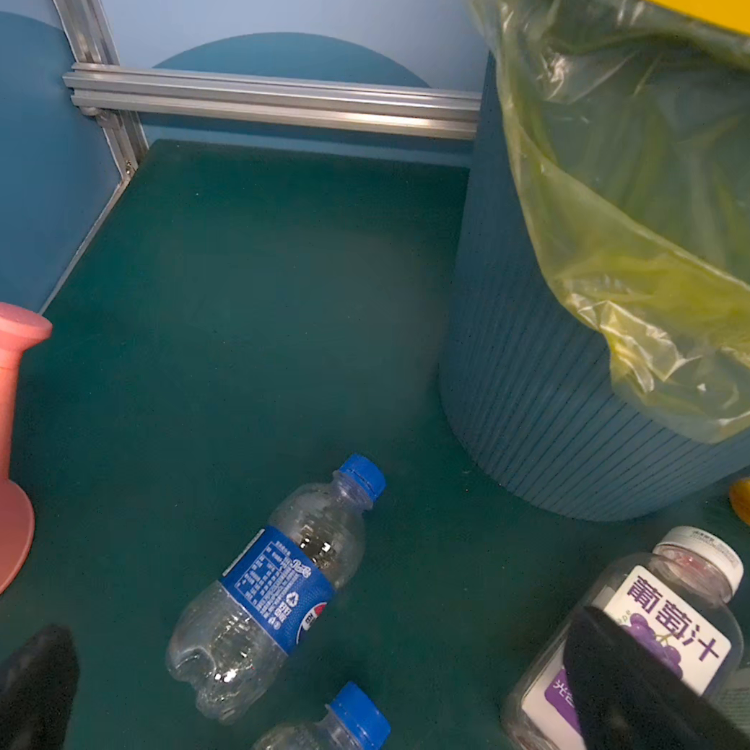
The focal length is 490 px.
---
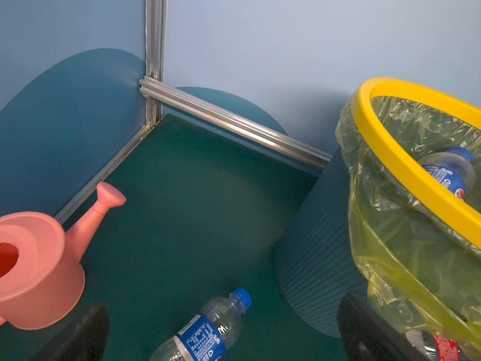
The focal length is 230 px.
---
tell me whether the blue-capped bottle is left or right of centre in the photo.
Right
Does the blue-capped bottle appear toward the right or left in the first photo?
Left
